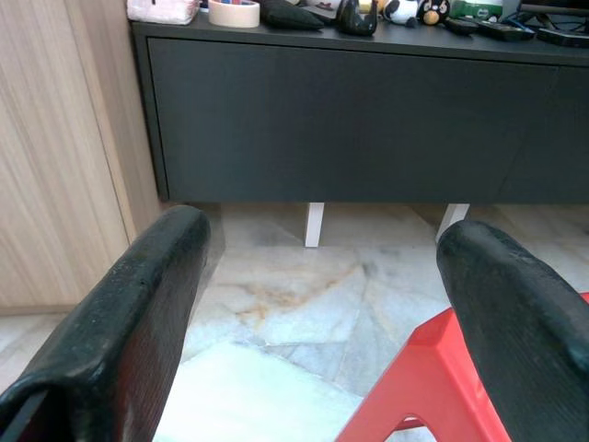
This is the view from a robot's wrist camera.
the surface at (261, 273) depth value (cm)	98.2
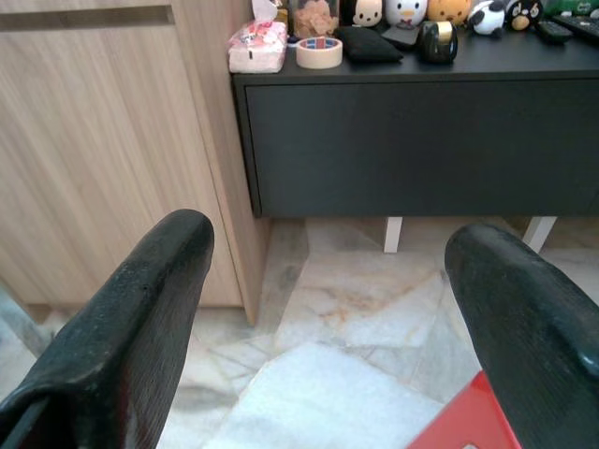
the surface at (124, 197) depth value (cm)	69.9
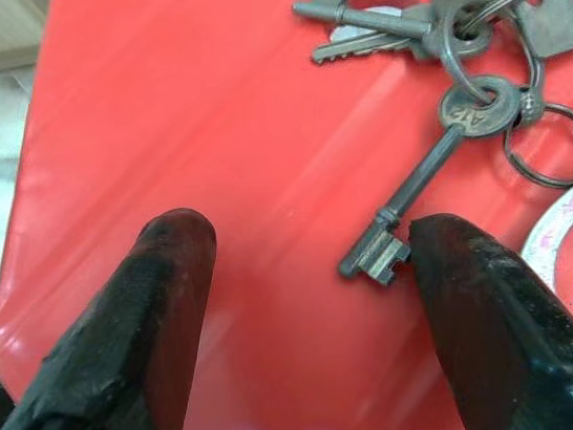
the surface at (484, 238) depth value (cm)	7.8
